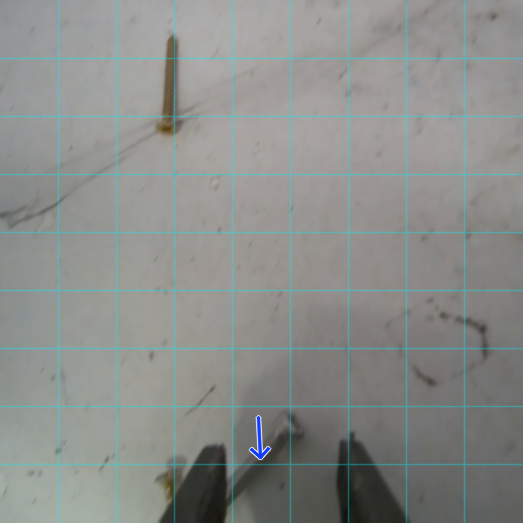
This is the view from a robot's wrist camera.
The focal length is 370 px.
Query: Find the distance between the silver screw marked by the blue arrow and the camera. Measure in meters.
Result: ~0.105 m.
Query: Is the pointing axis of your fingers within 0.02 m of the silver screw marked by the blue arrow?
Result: Yep.
